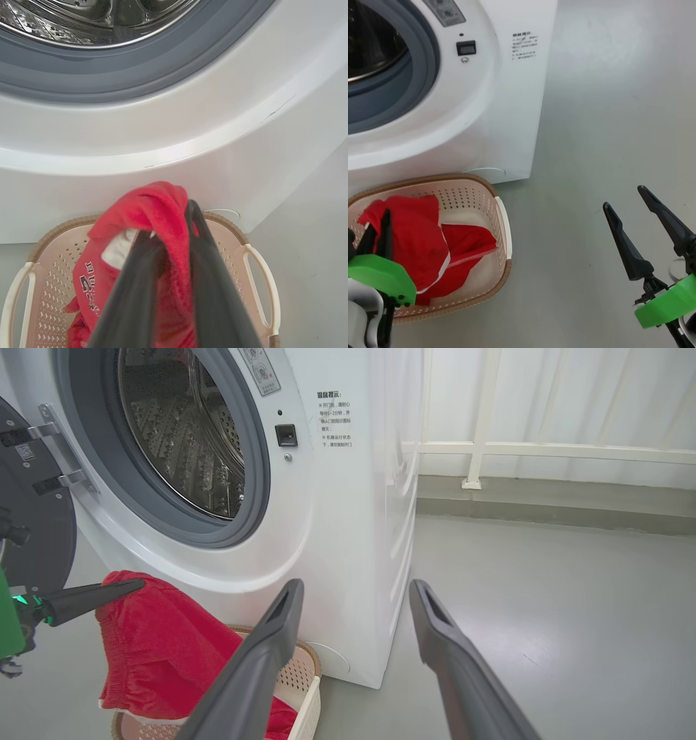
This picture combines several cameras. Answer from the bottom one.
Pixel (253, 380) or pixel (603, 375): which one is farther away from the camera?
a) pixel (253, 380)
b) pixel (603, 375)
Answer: b)
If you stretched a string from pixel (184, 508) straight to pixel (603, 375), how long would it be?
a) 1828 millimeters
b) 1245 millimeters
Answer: b)
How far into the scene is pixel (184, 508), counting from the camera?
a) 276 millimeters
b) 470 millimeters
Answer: b)
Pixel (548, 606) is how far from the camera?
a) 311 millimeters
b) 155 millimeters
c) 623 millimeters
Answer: c)
